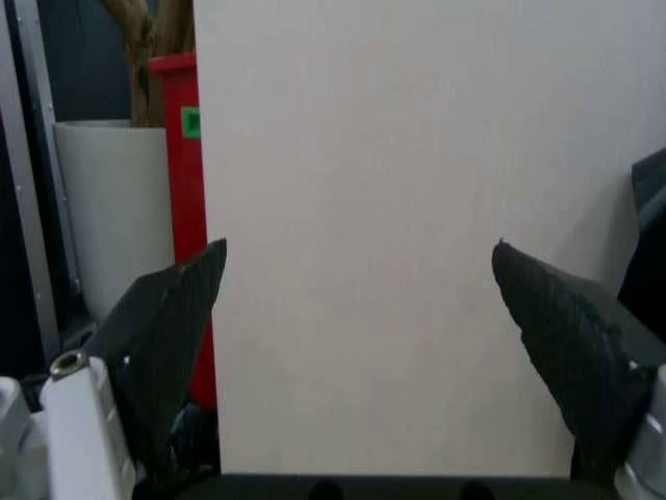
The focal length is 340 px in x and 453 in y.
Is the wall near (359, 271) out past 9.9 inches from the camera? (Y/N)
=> Y.
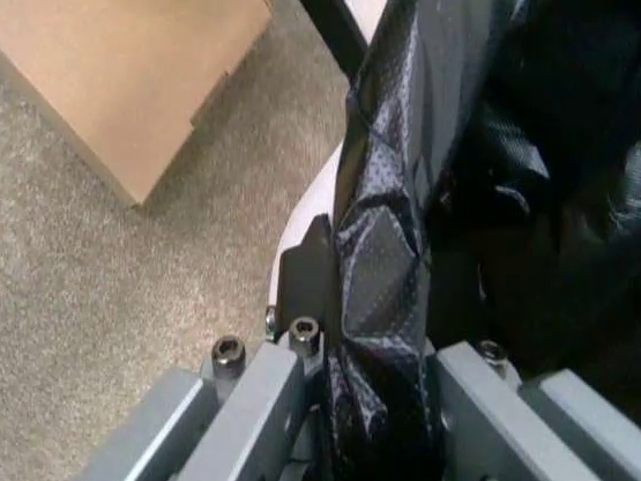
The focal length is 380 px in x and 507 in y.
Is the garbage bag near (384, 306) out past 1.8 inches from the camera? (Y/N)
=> Y.
